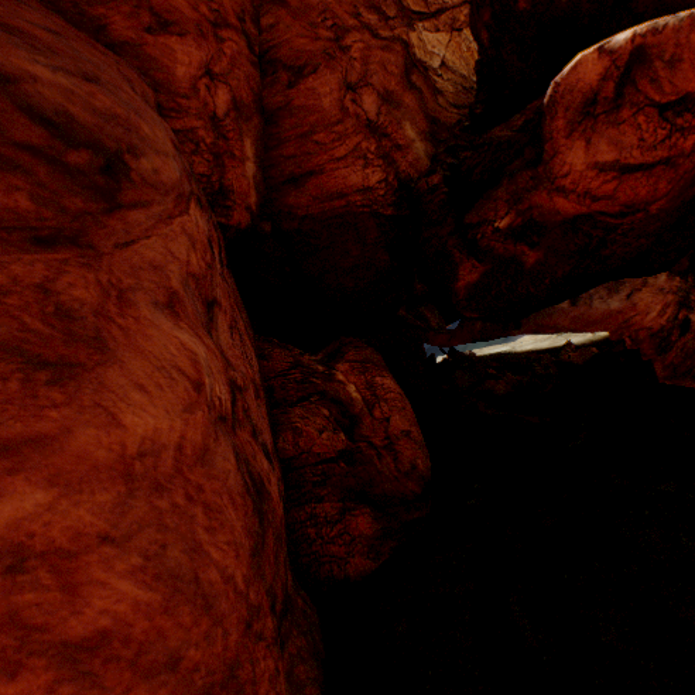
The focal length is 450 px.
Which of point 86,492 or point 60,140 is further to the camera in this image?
point 60,140

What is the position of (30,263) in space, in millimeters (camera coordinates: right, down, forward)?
(-5329, -1410, 7380)

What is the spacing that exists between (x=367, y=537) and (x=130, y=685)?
789cm

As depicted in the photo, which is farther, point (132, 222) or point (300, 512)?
point (300, 512)

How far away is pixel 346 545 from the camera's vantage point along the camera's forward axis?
12582mm

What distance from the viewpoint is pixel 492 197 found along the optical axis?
1199 cm

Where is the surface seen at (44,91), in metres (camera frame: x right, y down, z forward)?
(-5.99, -5.06, 8.67)

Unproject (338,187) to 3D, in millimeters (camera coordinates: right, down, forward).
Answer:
(-355, -5648, 15875)

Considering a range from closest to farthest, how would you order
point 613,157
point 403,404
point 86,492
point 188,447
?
1. point 86,492
2. point 188,447
3. point 613,157
4. point 403,404

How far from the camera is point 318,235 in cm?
1702

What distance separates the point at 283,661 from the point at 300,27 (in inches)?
706

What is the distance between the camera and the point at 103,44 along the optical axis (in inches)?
501

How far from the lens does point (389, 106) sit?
627 inches

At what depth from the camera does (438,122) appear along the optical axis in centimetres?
1722

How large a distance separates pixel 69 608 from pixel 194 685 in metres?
2.14

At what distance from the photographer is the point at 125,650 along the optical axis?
231 inches

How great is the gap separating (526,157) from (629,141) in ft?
7.33

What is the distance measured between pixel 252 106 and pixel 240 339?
8376mm

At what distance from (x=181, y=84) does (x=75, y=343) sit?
1015 cm

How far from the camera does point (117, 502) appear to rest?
22.2 ft

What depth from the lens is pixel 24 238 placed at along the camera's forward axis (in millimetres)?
7568

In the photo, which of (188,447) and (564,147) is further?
(564,147)

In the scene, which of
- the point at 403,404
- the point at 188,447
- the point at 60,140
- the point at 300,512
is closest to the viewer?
the point at 188,447
